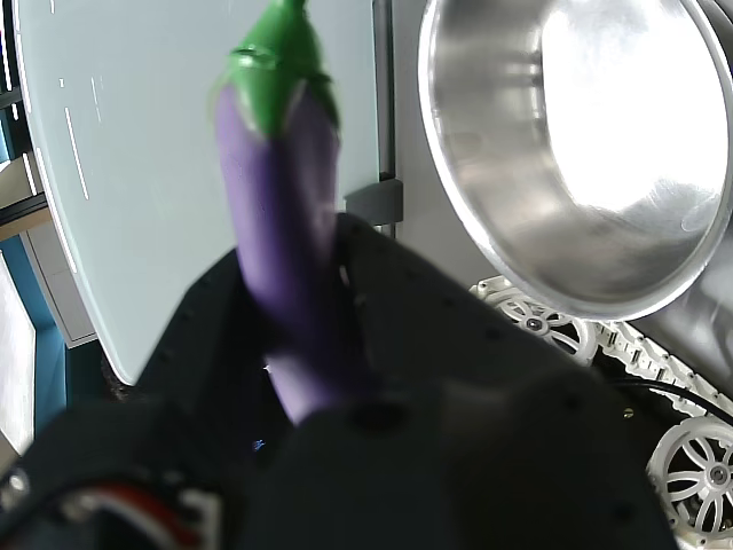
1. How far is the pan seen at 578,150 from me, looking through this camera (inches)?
About 12.0 in.
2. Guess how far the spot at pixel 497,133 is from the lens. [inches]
About 12.5 in.
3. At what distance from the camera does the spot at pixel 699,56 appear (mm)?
About 201 mm.
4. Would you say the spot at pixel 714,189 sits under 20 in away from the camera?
Yes.
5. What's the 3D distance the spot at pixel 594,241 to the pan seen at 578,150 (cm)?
About 6.5 cm.
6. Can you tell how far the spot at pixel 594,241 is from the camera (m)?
About 0.294 m.
